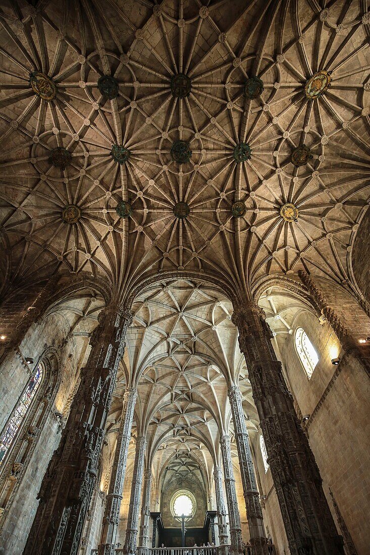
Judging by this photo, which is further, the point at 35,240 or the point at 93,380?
the point at 35,240

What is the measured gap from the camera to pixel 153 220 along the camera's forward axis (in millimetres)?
17453

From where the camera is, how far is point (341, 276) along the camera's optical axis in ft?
54.0

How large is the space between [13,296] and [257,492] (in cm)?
1620

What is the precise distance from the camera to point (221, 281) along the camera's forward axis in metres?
17.0

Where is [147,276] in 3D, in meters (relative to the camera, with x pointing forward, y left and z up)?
(17.34, 2.22, 0.07)

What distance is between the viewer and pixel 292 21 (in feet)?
39.8

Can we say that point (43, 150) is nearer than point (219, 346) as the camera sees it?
Yes

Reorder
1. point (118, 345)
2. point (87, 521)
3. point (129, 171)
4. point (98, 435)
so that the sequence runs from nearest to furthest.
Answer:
point (98, 435) < point (118, 345) < point (129, 171) < point (87, 521)

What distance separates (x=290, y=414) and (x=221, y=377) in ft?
48.5

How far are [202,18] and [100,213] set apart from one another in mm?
10197

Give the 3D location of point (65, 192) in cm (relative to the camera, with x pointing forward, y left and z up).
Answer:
(1634, 658, 467)

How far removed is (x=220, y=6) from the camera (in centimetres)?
1209

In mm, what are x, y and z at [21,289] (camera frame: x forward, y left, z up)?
(16672, 9189, -697)

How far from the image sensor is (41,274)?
17422 mm

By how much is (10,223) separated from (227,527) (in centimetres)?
2612

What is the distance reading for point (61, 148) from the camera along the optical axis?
1503 centimetres

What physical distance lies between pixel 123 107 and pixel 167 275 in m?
8.99

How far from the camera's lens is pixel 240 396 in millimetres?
19188

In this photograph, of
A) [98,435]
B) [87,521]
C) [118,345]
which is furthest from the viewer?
[87,521]

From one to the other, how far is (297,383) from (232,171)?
43.5ft

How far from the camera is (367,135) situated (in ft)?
47.1
